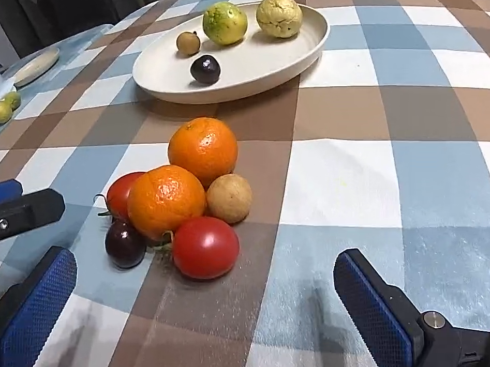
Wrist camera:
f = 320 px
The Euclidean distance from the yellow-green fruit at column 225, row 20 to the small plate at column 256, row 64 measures 0.065 metres.
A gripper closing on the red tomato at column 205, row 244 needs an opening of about 0.031 metres.
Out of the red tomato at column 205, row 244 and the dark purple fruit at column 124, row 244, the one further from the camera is the dark purple fruit.
